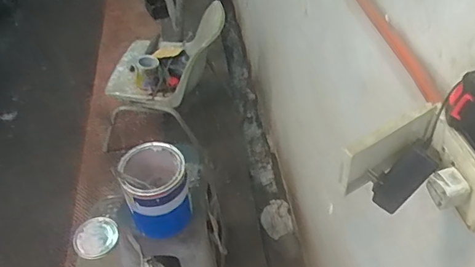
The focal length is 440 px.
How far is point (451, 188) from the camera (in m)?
0.477
